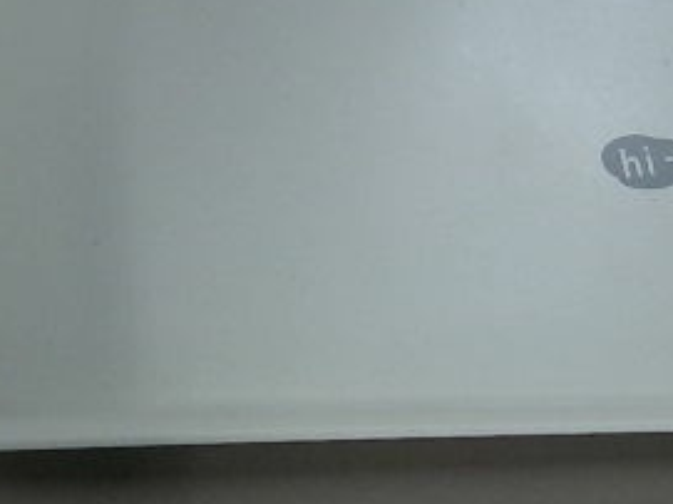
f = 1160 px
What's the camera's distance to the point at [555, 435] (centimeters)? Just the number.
29

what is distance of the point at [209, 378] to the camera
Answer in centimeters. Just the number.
29

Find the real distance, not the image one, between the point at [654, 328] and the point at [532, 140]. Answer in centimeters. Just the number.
6

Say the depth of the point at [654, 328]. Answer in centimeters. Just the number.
31

